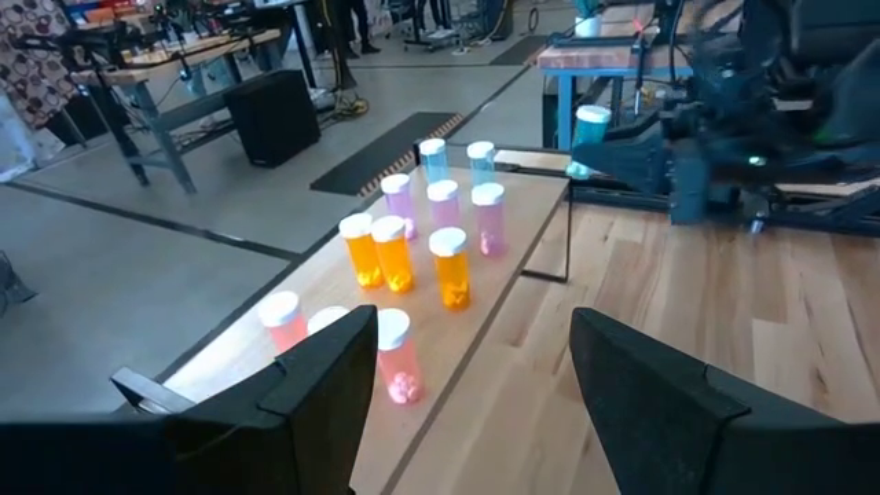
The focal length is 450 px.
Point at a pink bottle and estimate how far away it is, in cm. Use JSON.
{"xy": [487, 193], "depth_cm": 36.7}
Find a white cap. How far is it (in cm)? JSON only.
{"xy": [447, 241], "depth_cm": 31.5}
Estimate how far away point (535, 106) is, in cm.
357.7
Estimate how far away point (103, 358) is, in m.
1.791
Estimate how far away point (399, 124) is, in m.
3.642
